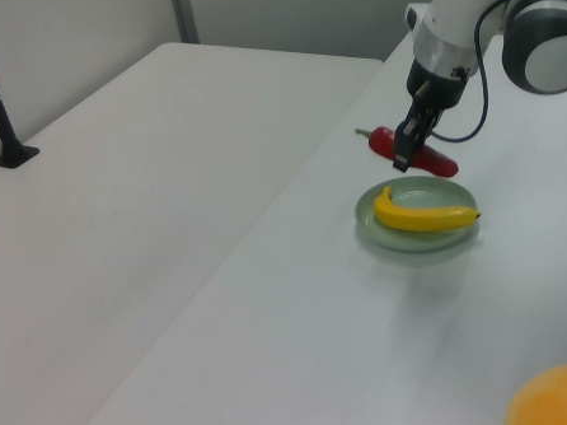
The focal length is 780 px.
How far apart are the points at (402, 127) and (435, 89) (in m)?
0.065
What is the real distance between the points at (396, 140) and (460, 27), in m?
0.182
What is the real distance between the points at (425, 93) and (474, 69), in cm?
6.9
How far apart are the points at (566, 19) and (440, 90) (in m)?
0.205
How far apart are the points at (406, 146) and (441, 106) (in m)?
0.072
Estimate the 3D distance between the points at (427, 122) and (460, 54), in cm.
12.8
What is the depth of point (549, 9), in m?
0.829
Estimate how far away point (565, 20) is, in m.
0.812
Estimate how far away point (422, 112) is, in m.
1.000
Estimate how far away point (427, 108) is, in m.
0.995
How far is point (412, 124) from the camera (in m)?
1.003
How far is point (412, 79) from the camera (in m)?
0.989
